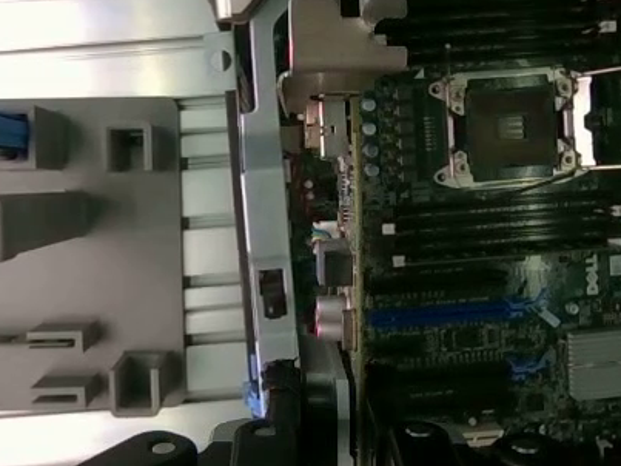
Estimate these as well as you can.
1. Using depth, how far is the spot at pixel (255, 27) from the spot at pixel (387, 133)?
Roughly 15.7 centimetres
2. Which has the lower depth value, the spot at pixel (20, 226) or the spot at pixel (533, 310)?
The spot at pixel (20, 226)
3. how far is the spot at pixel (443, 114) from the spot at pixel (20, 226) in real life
Roughly 25.4 centimetres
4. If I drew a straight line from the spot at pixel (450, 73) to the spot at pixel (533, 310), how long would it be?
Roughly 16.4 centimetres
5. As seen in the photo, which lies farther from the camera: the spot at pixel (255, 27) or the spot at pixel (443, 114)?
The spot at pixel (443, 114)
